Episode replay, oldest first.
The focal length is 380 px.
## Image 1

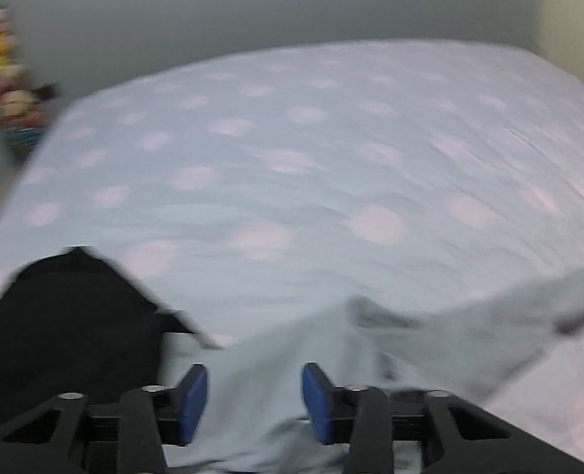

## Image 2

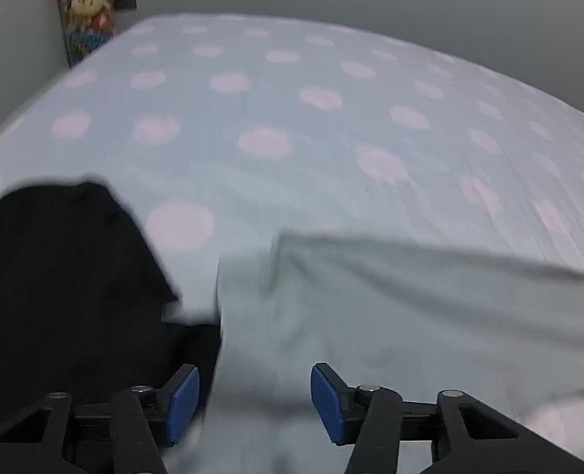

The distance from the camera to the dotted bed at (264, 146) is 46.9 centimeters.
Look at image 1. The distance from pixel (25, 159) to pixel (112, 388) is 193.2 centimeters.
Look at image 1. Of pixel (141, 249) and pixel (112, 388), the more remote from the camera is pixel (141, 249).
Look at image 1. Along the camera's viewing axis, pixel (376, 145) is 63.8 centimeters out.
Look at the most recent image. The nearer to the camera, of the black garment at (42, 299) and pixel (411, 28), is the black garment at (42, 299).
